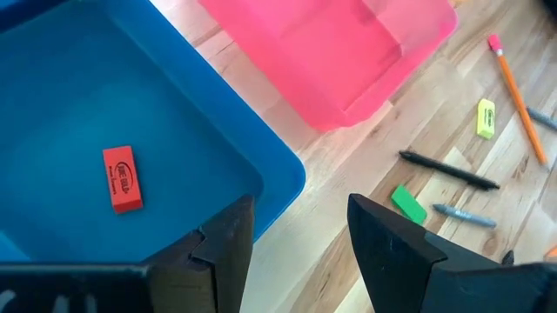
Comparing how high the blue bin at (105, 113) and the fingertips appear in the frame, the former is higher.
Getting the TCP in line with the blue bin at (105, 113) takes 15.5 centimeters to the left and 1.2 centimeters up.
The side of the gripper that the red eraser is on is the left.
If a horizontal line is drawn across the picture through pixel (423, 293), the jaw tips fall above it.
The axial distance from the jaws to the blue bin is 13.3 centimeters.
